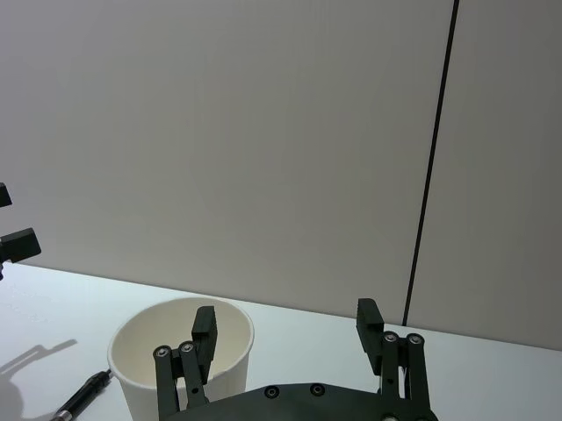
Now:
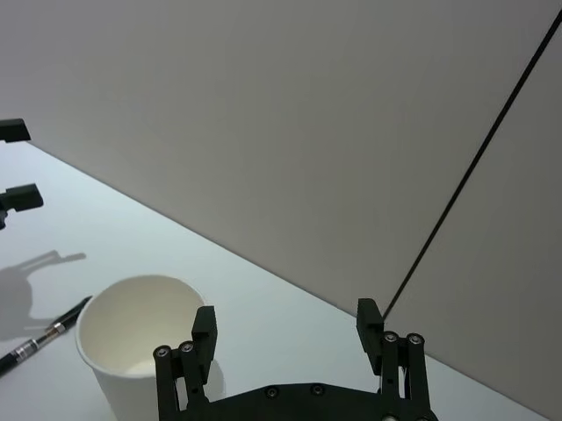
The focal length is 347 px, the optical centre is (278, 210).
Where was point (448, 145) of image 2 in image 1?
[412, 115]
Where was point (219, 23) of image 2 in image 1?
[184, 73]
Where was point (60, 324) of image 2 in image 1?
[65, 411]
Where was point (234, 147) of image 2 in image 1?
[218, 185]
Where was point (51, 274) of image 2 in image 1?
[39, 368]
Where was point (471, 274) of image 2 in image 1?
[473, 230]
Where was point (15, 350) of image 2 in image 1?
out of view
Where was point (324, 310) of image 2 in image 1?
[348, 324]
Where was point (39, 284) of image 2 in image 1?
[27, 382]
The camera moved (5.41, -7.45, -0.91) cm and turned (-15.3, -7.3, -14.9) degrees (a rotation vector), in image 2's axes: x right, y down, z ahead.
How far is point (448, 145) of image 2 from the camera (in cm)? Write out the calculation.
Match in image 1: (412, 115)
Lens distortion: small
Corrected for the turn = (412, 115) rotated by (15.3, 7.3, 14.9) degrees = (521, 48)
Disparity in y = 48 − 145 = -97 px
Pixels from centre = 48 − 210 = -162 px
Depth = (focal length × move down − pixels from centre × move ahead) / disparity = (347 × (-7.45) − (-162) × (-0.91)) / (-97) = (-2585.15 − 147.42) / (-97) = -2732.57 / (-97) = 28.2 cm
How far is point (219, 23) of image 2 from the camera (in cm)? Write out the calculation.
Match in image 1: (184, 73)
Lens distortion: small
Corrected for the turn = (184, 73) rotated by (15.3, 7.3, 14.9) degrees = (275, -63)
Disparity in y = -63 − 23 = -86 px
Pixels from centre = -63 − 210 = -273 px
Depth = (focal length × move down − pixels from centre × move ahead) / disparity = (347 × (-7.45) − (-273) × (-0.91)) / (-86) = (-2585.15 − 248.43) / (-86) = -2833.58 / (-86) = 32.9 cm
